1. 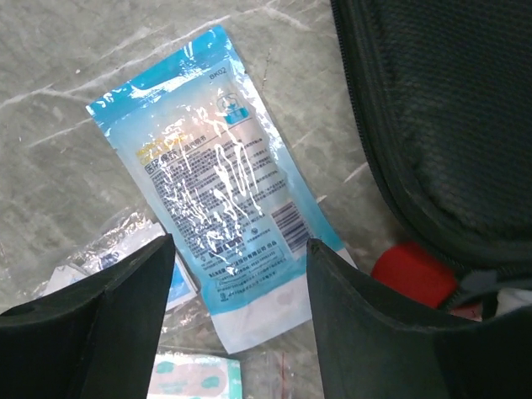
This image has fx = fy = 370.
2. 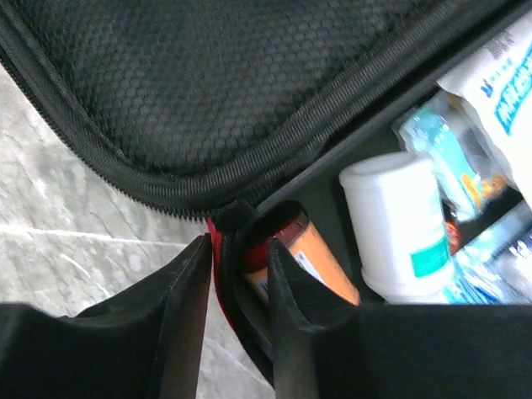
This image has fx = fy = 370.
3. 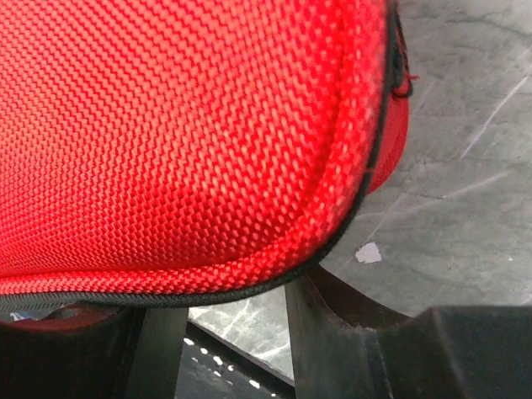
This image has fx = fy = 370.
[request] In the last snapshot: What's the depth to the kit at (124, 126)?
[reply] approx. 6.9 cm
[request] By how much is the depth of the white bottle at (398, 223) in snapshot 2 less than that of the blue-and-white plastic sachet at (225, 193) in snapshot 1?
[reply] 4.2 cm
